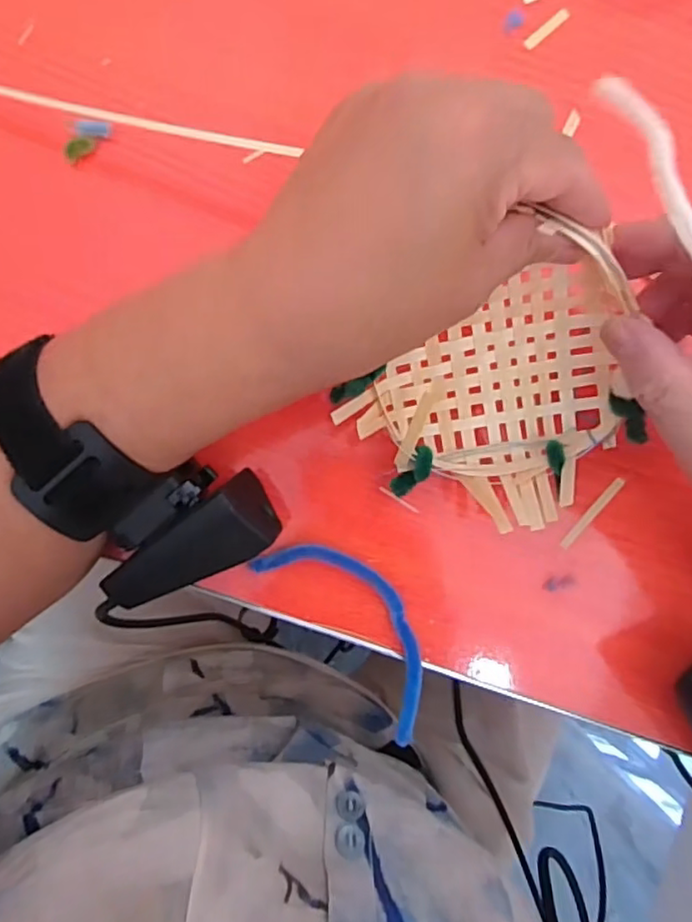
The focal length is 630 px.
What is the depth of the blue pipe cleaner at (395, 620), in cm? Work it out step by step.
Edge pixels: (256, 558), (411, 742)
Real span ~ 10.6 cm
Apparent span = sqrt((411 - 256)**2 + (742 - 558)**2) = 241 px
Distance from the camera = focal length * real span / apparent span = 630 * 10.6 / 241 = 27.7 cm
